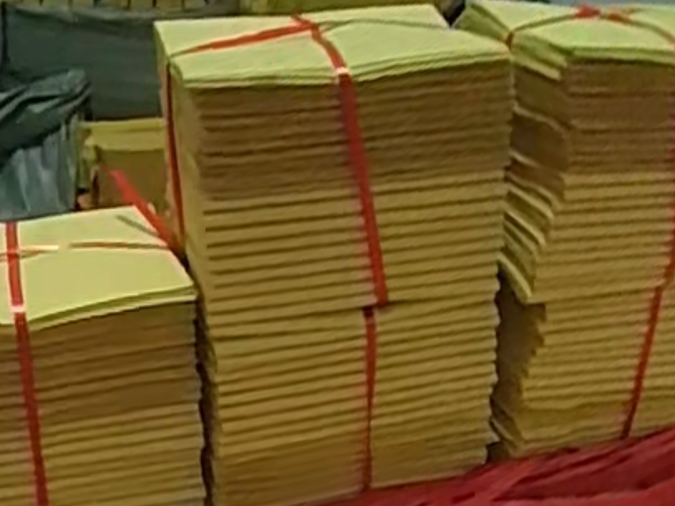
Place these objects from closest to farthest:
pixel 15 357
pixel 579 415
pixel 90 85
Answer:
pixel 15 357 < pixel 579 415 < pixel 90 85

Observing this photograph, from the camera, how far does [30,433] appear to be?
519 mm

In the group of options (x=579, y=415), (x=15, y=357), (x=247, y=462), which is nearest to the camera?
(x=15, y=357)

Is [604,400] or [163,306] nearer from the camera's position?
[163,306]

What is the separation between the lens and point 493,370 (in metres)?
0.586

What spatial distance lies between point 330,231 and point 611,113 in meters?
0.157

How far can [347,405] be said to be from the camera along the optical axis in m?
0.565

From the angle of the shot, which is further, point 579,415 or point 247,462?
point 579,415

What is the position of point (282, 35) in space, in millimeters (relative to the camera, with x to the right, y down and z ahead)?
(-28, -112, 544)

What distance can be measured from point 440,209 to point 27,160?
1912 mm

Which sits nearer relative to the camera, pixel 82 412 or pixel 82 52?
pixel 82 412

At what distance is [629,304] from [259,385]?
0.216 metres

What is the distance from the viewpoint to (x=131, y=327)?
51.6 centimetres

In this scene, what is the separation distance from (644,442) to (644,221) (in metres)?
0.151

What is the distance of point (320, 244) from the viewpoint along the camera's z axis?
1.706 ft

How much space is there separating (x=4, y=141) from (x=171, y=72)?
1837 mm

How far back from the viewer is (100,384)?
0.521 metres

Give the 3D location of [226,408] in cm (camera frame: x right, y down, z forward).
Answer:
(-5.8, 8.1, 54.9)

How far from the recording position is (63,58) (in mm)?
2333

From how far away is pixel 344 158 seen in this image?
1.625 ft

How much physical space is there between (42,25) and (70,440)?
2.066 m

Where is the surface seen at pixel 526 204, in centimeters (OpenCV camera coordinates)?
(10.0, -2.5, 55.2)

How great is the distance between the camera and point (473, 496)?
1.864 ft
